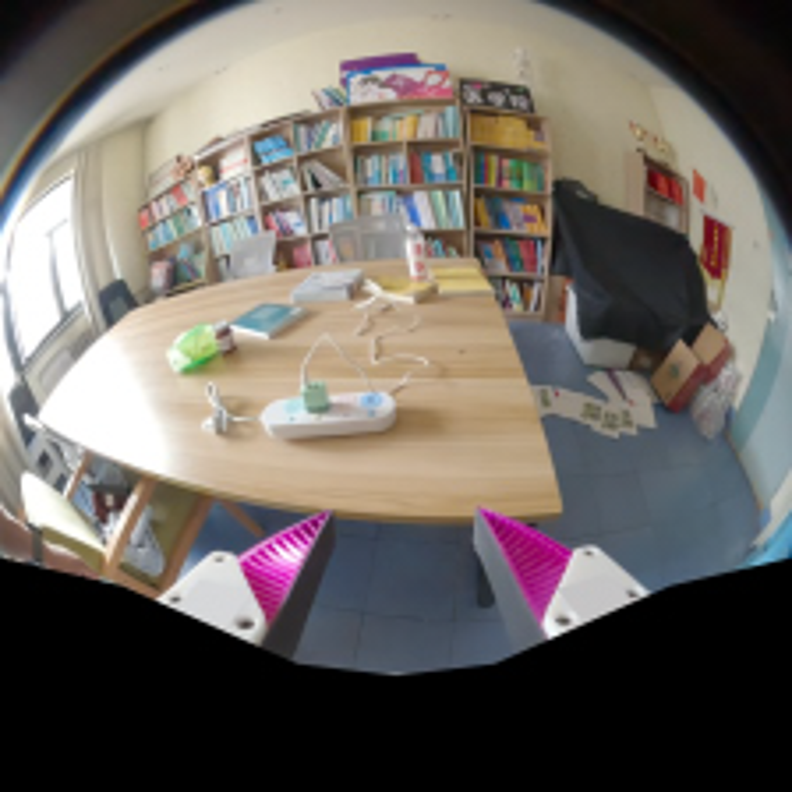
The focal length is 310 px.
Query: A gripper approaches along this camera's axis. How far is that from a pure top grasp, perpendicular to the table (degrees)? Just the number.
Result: 51
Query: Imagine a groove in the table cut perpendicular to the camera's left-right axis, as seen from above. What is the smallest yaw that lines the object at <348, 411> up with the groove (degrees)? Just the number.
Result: 89
